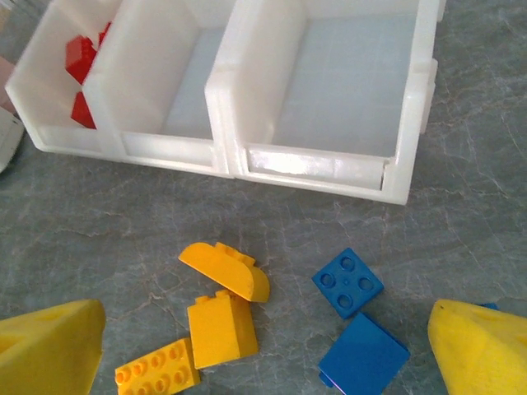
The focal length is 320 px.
Input: Suppose a tracker confused the two and placed the small blue brick at (348, 284) at the yellow brick at (220, 320)'s location. In the image, is its error toward the left or right?
Output: Left.
Input: To slide the yellow brick at (220, 320) horizontally in the image until it touches the small blue brick at (348, 284), which way does the yellow brick at (220, 320) move, left or right?
Output: Right.
Input: Would a small rightward step of the gripper, as seen by the wrist camera, shrink its side-to-side gap to the blue lego at (366, 357)?
Output: Yes.
